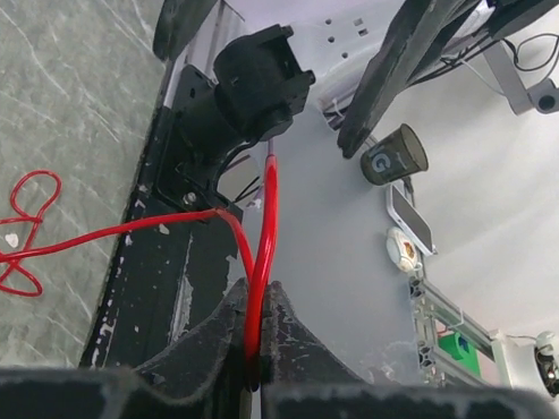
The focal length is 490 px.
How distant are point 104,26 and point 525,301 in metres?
1.83

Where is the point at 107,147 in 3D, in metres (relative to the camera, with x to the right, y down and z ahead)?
(-0.155, -0.055, 0.442)

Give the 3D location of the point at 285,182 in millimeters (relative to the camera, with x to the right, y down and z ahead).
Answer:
(8, -34, 644)

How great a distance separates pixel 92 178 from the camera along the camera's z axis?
1.365 ft

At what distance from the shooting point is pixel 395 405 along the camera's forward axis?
3.3 centimetres

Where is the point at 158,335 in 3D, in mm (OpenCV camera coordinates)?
(-99, 104, 397)

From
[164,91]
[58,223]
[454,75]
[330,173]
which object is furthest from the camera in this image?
[454,75]

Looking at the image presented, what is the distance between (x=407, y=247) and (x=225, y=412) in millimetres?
777

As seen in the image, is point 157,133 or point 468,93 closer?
point 157,133

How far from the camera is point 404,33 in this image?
0.13 metres

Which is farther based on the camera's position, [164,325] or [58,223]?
[164,325]

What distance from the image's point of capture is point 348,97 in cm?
82.4

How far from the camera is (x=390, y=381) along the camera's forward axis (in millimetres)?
642

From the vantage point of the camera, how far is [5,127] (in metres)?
0.37

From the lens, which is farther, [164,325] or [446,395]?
[164,325]

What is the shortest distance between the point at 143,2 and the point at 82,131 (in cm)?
22.8

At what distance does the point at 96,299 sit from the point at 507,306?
1856 millimetres

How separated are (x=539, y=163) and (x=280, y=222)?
3.070ft

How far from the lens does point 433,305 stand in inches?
32.77

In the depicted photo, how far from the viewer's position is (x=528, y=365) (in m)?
0.90

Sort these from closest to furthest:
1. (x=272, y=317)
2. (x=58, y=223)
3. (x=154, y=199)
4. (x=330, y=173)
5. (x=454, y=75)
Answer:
(x=272, y=317) < (x=58, y=223) < (x=154, y=199) < (x=330, y=173) < (x=454, y=75)

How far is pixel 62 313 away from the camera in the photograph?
34.6 centimetres

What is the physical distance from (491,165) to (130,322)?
110.9 cm
